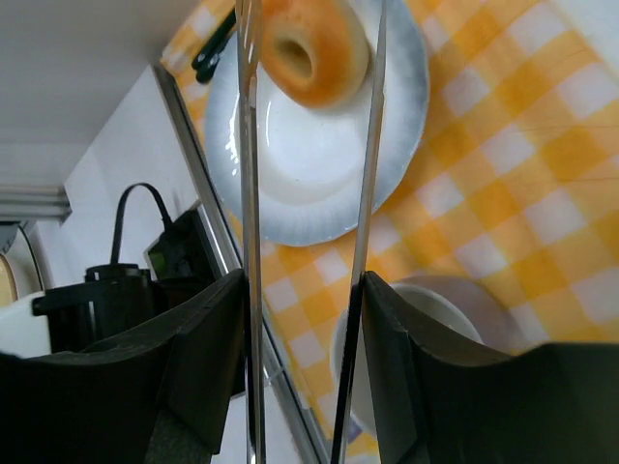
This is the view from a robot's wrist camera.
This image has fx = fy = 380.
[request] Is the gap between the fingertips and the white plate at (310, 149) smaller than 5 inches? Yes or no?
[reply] No.
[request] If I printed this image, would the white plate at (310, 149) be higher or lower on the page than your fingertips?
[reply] Higher.
